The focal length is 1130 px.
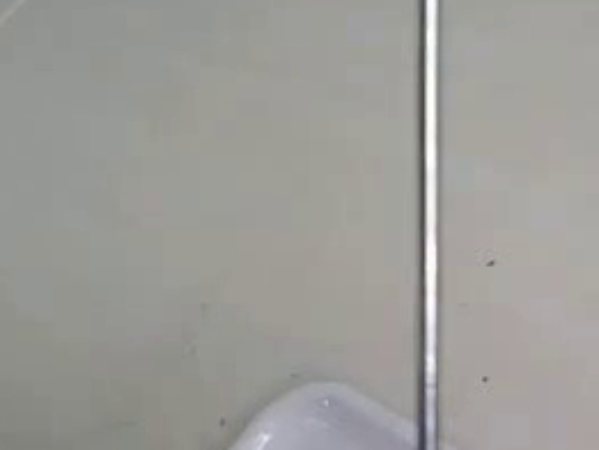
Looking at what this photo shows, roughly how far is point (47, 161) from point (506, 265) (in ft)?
1.148

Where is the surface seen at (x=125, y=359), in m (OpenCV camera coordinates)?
(-0.078, 0.061, 0.515)

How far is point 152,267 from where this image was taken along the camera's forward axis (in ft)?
1.811

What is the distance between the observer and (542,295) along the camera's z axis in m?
0.397

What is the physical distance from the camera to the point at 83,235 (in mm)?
606

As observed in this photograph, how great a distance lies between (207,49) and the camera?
664 mm

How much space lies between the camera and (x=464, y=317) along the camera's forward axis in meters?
0.412

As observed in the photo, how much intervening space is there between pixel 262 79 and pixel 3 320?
18.2cm

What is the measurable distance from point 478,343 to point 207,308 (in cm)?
14.9

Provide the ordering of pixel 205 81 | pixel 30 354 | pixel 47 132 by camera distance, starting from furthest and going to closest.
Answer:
pixel 47 132 > pixel 205 81 > pixel 30 354

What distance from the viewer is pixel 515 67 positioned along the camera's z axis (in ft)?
1.626

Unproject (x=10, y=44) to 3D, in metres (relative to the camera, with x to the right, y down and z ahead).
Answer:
(-0.199, -0.124, 0.824)

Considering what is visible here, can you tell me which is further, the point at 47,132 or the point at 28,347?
the point at 47,132

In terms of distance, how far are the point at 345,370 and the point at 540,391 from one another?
0.285 ft

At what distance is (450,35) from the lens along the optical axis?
1.767ft

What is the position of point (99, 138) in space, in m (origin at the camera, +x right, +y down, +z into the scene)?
(-0.113, -0.048, 0.666)

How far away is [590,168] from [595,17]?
0.308 ft

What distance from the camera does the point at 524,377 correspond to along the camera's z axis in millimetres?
377

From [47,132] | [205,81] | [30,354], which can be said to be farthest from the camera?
[47,132]

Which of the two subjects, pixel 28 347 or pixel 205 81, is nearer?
pixel 28 347

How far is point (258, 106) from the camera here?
596 mm
